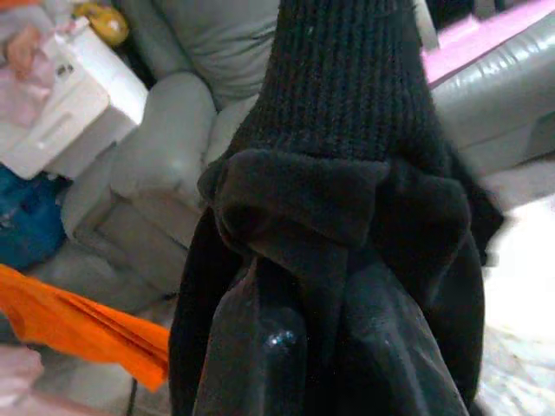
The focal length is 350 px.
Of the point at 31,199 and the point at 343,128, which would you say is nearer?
the point at 343,128

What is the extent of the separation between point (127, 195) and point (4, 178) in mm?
346

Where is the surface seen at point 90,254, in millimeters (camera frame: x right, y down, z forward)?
(-515, 124, 951)

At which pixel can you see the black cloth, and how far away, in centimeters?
(329, 217), 6.2 centimeters

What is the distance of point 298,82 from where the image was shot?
6.8 cm

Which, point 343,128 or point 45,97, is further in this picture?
point 45,97

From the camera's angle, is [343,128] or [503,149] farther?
[503,149]

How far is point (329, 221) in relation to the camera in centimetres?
6.2

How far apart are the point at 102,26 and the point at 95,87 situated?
0.353 m

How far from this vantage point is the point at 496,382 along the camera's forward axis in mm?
728

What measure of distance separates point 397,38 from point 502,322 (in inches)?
36.14

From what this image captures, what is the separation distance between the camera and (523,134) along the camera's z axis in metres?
0.870

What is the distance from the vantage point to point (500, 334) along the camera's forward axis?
0.775 metres

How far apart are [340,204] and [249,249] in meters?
0.022

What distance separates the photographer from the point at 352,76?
0.066 m

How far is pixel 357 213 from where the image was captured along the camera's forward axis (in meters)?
0.062

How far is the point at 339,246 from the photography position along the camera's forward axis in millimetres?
62

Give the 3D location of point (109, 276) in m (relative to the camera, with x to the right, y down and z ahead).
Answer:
(-0.483, 0.191, 0.993)
